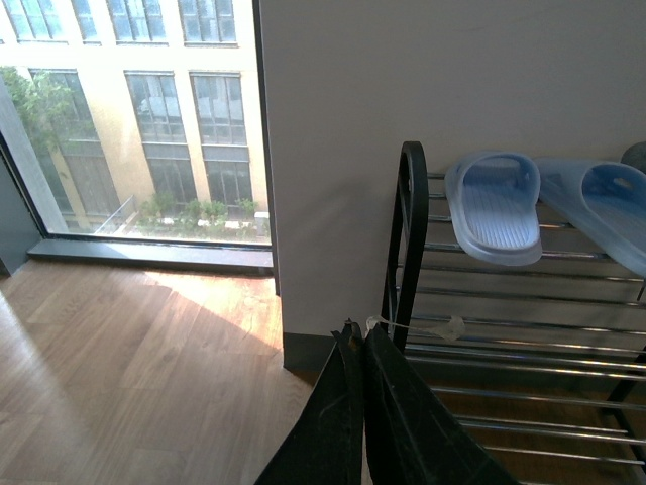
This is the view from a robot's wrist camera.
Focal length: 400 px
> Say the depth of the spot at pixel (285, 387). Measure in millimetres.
860
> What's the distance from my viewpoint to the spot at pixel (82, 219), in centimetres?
124.8
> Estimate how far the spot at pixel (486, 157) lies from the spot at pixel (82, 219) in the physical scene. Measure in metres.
1.224
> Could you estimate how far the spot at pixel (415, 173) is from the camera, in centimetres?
42.8
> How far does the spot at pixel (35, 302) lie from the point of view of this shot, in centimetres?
106.5
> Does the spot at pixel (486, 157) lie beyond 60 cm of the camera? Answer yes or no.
No.
